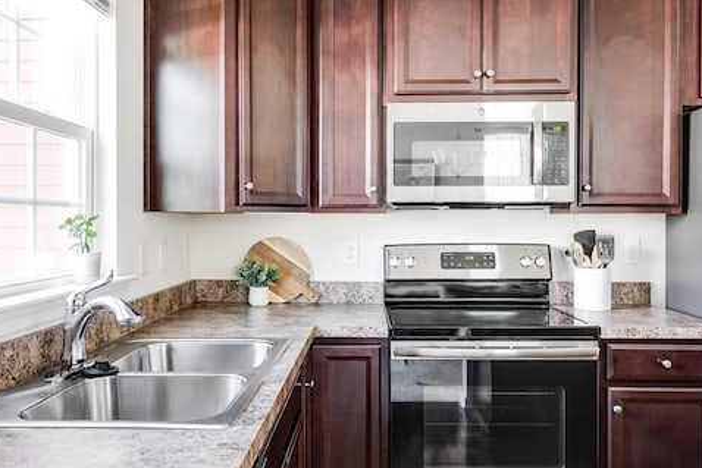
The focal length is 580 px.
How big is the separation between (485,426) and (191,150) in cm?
145

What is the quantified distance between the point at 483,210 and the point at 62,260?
1650 mm

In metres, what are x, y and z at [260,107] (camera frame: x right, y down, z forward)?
(-0.34, -0.48, 2.22)

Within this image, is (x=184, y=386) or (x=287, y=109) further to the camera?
(x=287, y=109)

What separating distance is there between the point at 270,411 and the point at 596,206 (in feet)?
5.38

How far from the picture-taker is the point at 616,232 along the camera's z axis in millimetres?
2539

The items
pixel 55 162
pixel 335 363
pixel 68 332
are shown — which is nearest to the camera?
pixel 68 332

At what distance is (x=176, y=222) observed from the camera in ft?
8.12

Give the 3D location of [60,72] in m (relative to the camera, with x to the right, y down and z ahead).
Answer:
(-0.87, -0.49, 1.80)

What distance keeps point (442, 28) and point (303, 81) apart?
0.59m

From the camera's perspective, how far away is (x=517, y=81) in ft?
7.29

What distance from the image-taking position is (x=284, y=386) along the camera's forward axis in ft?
4.44

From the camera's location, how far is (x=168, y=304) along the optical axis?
7.68 feet

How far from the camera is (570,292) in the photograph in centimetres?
253

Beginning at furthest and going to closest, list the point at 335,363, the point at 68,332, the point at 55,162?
the point at 335,363 > the point at 55,162 > the point at 68,332

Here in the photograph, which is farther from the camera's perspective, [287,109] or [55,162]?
[287,109]

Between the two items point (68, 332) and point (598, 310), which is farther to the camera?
point (598, 310)

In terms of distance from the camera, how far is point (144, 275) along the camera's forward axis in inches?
84.2

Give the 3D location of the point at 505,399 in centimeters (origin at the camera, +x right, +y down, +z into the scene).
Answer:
(54, 58, 201)

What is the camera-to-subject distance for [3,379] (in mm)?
1328

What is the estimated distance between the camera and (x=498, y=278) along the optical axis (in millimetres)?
2489

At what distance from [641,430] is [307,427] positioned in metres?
1.17

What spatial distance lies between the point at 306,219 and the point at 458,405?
3.58ft
